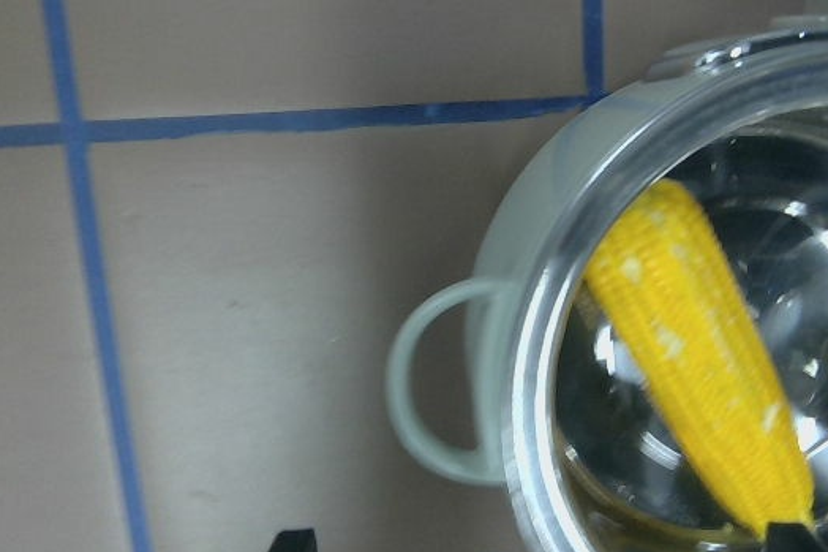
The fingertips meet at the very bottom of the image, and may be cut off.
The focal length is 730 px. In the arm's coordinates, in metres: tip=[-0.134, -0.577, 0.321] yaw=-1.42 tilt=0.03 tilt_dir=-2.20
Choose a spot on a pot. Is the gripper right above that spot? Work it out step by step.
Pot: at (819, 135)
Spot straight below the gripper: (508, 400)
Error right in the image ≈ 0.154 m
Error up in the image ≈ 0.096 m
Image right, in the arm's axes = (cos(yaw), sin(yaw)) = (cos(-1.42), sin(-1.42)) = (0.150, -0.989)
Image up, in the arm's axes = (-sin(yaw), cos(yaw)) = (0.989, 0.150)
Move = error right · image right + error up · image up = 0.154 · (0.150, -0.989) + 0.096 · (0.989, 0.150) = (0.118, -0.138) m
New position = tip + move = (-0.134, -0.577) + (0.118, -0.138) = (-0.016, -0.715) m
Distance to move = √(0.118² + (-0.138)²) = 0.182 m
Lined up (within 0.02 m)? 0.182 ≥ 0.02, so no
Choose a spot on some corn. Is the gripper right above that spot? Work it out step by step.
Corn: at (658, 271)
Spot straight below the gripper: (508, 400)
Error right in the image ≈ 0.069 m
Error up in the image ≈ 0.038 m
Image right, in the arm's axes = (cos(yaw), sin(yaw)) = (cos(-1.42), sin(-1.42)) = (0.150, -0.989)
Image up, in the arm's axes = (-sin(yaw), cos(yaw)) = (0.989, 0.150)
Move = error right · image right + error up · image up = 0.069 · (0.150, -0.989) + 0.038 · (0.989, 0.150) = (0.048, -0.063) m
New position = tip + move = (-0.134, -0.577) + (0.048, -0.063) = (-0.086, -0.640) m
Distance to move = √(0.048² + (-0.063)²) = 0.079 m
Lined up (within 0.02 m)? 0.079 ≥ 0.02, so no
